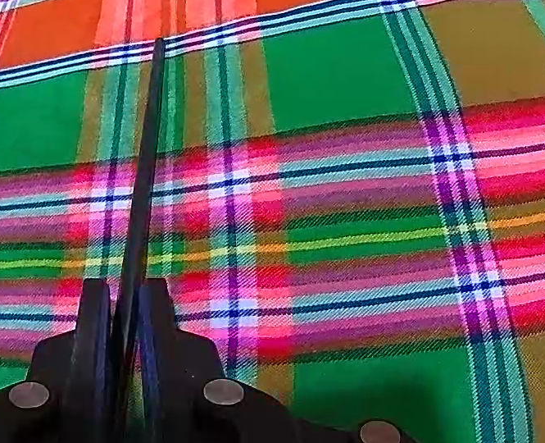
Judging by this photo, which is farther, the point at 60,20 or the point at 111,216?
the point at 60,20

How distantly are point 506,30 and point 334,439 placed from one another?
142 mm

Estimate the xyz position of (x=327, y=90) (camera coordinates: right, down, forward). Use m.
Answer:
(0.018, -0.039, 0.153)

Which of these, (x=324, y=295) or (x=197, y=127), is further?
(x=197, y=127)

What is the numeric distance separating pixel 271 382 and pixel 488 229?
7.1cm

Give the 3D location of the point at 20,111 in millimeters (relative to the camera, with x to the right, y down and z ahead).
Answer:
(-92, -40, 166)

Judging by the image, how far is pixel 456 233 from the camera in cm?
13.2

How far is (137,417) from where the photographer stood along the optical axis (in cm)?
11.4

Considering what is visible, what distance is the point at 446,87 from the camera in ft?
0.486

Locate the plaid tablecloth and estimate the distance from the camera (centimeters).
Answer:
(449, 110), 14.5 centimeters

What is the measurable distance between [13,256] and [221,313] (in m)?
0.067

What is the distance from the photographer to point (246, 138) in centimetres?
14.9

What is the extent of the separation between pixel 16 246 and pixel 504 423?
5.73 inches

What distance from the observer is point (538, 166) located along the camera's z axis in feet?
0.446

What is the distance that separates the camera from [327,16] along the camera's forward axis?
0.550ft

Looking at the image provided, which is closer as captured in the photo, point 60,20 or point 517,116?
point 517,116

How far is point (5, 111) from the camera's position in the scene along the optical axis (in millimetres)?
166

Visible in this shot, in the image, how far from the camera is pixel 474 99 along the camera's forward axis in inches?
5.73
